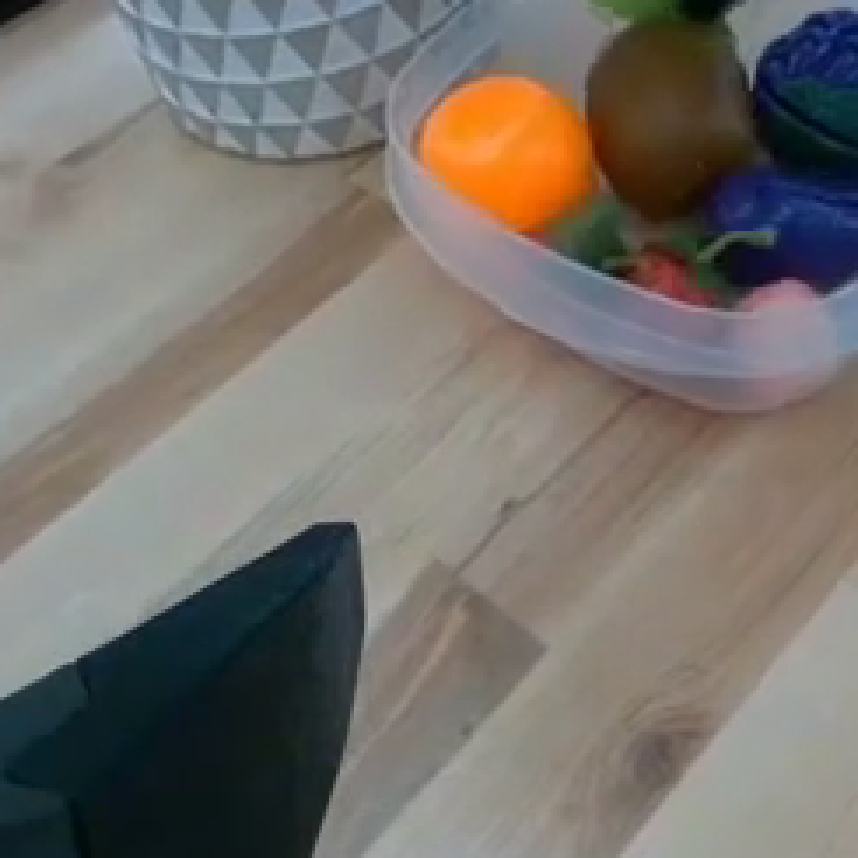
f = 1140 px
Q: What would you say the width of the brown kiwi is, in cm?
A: about 4.7 centimetres
